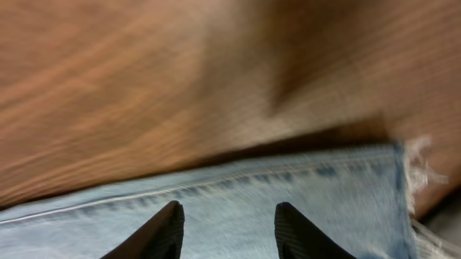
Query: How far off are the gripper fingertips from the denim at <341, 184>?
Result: 77 millimetres away.
